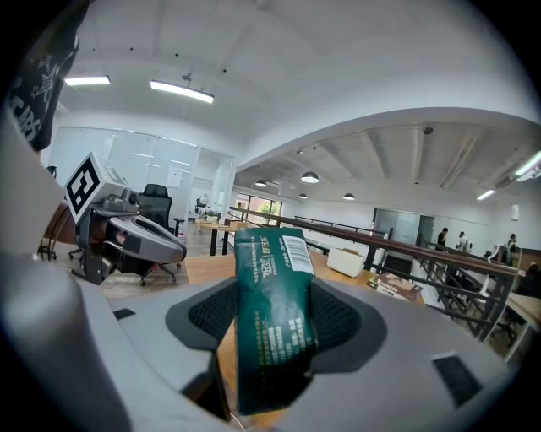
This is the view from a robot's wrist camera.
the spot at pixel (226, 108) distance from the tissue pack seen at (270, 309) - 13.7 feet
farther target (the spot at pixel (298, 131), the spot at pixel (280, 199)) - the spot at pixel (280, 199)
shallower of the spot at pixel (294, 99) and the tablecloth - tablecloth not found
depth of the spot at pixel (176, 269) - 5.1 feet
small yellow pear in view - nope
